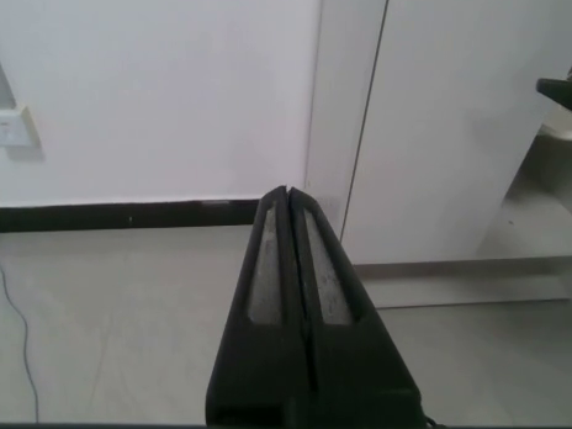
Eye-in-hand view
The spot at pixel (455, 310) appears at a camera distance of 90.5 centimeters.
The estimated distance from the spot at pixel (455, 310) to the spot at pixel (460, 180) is 35.8 centimeters.
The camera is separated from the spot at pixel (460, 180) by 68.2 centimeters.
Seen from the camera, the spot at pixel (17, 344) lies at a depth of 72.5 centimeters.
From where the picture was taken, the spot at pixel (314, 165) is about 84.1 centimeters away.
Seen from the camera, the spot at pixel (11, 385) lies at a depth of 67.3 centimeters.
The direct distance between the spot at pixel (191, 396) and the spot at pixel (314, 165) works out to 50.7 centimeters.
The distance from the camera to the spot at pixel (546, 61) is 57.0 centimeters.
